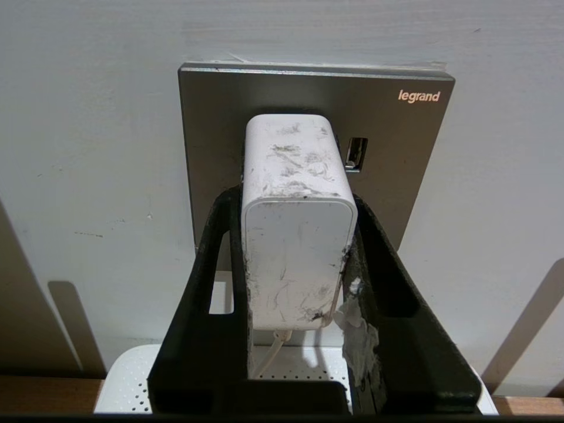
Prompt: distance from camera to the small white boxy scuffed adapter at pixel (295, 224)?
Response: 4.1 in

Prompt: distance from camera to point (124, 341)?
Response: 8.9 in

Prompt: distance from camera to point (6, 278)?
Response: 7.6 in

